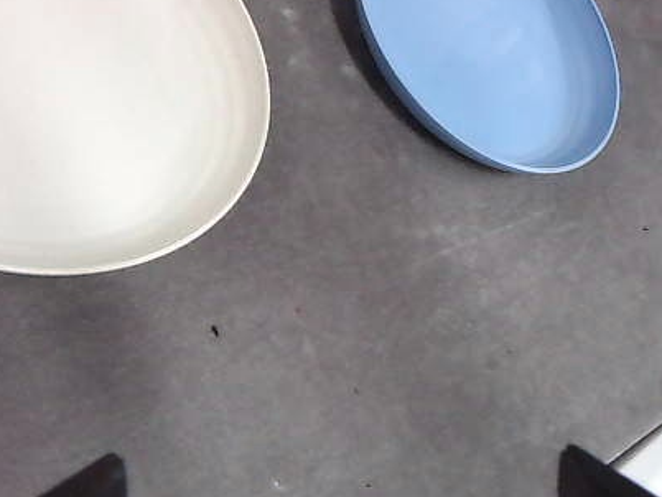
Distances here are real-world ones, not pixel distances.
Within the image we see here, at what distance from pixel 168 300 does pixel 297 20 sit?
7.19 inches

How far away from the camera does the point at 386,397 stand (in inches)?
14.17

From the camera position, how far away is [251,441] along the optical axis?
1.050 feet

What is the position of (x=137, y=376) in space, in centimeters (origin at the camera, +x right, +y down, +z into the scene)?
(-8.0, 5.3, 30.8)

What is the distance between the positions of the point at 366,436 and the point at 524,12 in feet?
1.05

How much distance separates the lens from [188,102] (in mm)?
363

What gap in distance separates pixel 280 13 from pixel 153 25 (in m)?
0.08

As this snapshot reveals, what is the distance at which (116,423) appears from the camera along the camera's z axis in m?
0.30

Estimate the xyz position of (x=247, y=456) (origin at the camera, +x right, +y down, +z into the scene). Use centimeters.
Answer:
(-3.6, 9.0, 31.7)

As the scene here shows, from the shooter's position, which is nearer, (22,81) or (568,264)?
(22,81)

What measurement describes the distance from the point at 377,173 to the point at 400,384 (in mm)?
116

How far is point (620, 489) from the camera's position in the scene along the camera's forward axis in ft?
0.33

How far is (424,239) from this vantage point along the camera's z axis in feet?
1.34

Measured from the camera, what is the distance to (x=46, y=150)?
0.33 meters

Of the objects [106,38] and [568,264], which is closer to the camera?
[106,38]

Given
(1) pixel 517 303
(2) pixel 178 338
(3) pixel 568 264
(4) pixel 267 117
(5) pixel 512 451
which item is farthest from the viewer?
(3) pixel 568 264

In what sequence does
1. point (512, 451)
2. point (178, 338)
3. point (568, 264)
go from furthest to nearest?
point (568, 264) → point (512, 451) → point (178, 338)

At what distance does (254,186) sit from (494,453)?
0.599 feet

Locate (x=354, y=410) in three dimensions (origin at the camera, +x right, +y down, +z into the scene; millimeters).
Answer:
(11, 77, 350)

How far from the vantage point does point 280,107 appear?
0.39m

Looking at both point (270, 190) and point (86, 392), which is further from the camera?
point (270, 190)

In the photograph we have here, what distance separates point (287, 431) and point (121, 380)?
76 mm

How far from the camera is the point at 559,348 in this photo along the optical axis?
1.397 ft
